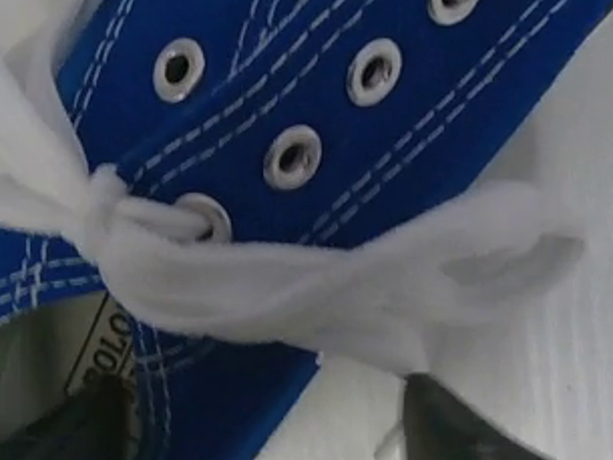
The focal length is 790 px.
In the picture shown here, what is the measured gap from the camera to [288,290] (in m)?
0.107

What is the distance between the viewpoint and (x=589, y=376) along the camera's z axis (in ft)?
0.541

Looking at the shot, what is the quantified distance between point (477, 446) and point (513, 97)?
0.047 m

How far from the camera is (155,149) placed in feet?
0.365

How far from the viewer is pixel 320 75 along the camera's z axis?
109 millimetres

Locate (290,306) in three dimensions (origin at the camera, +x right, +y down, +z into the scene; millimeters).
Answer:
(-2, 11, 108)

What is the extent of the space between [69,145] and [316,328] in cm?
4.4

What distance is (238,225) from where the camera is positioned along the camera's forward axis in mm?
111

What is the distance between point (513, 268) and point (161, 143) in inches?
3.23

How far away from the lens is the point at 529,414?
170 millimetres

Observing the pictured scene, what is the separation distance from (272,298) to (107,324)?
3.6cm

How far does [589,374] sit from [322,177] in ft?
0.284

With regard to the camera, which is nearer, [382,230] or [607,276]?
[382,230]

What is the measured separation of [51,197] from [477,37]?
62 mm

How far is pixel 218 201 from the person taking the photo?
11.0 centimetres

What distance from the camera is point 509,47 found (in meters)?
0.107

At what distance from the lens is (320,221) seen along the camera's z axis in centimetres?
11.3

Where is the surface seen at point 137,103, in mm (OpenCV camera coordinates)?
(-26, -19, 122)

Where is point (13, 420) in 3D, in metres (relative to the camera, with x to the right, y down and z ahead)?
(-0.051, 0.033, 0.133)
